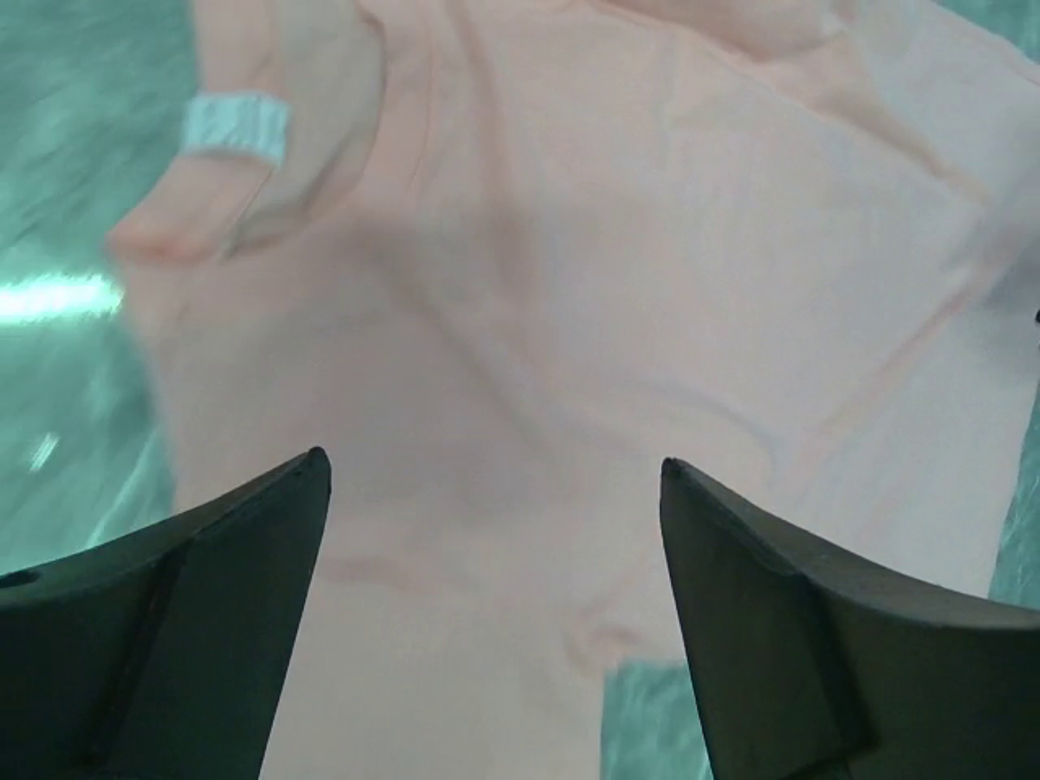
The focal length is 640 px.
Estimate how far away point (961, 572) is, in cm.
52.0
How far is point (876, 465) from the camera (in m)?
0.44
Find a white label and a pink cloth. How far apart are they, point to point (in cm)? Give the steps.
White label: pixel (233, 122), depth ≈ 23.0 cm
Pink cloth: pixel (564, 244), depth ≈ 30.2 cm
Gap across the image ≈ 12.9 cm
Depth gap = 30.2 - 23.0 = 7.2 cm
Total distance = √(gap across the image² + depth gap²) = √(12.9² + 7.2²) = 14.8 cm
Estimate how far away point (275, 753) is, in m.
0.27
